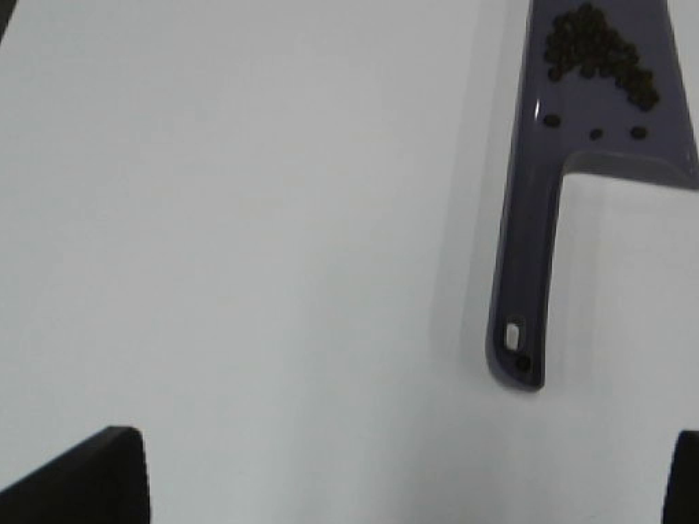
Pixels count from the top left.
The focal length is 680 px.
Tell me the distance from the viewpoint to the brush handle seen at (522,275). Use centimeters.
~36.9 cm.
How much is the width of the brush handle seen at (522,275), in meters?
~0.029 m.
